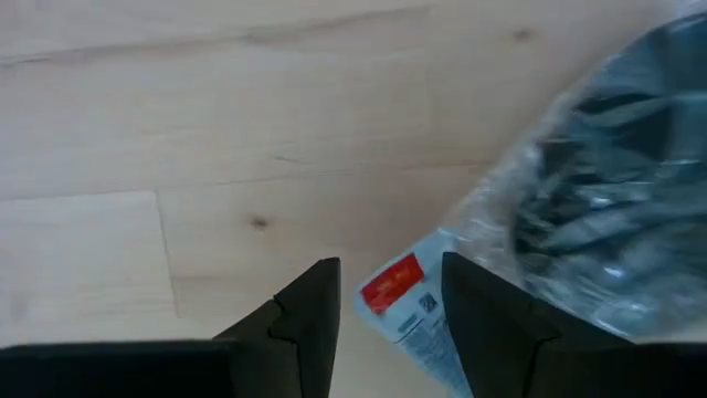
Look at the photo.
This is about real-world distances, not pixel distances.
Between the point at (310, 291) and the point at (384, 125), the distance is 5.7 cm.
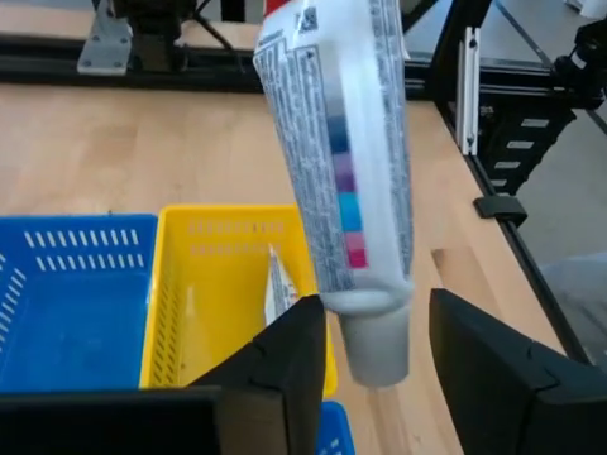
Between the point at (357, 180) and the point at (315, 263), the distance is 2.1 cm.
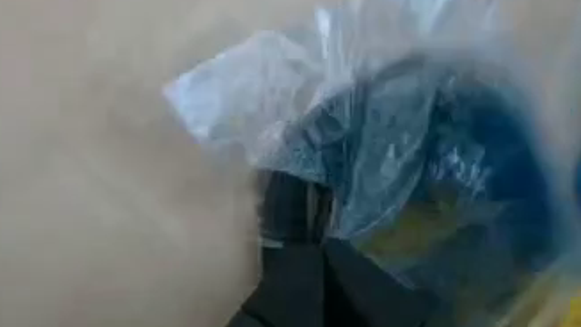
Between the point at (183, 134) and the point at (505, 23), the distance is 11.8 cm.
